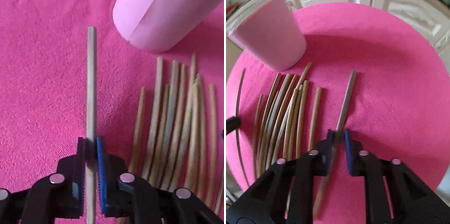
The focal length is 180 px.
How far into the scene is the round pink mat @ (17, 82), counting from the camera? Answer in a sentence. The range from the camera to the round pink mat @ (17, 82) is 13.6 centimetres.
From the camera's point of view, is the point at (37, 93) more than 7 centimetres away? Yes.
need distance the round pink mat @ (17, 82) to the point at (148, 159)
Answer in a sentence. The actual distance between the round pink mat @ (17, 82) and the point at (148, 159) is close to 13.0 centimetres.
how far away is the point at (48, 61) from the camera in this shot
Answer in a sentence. From the viewpoint of this photo, the point at (48, 61) is 14.6 centimetres away.
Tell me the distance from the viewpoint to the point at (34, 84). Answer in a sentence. The estimated depth of the point at (34, 84) from the camera is 14.0 centimetres.
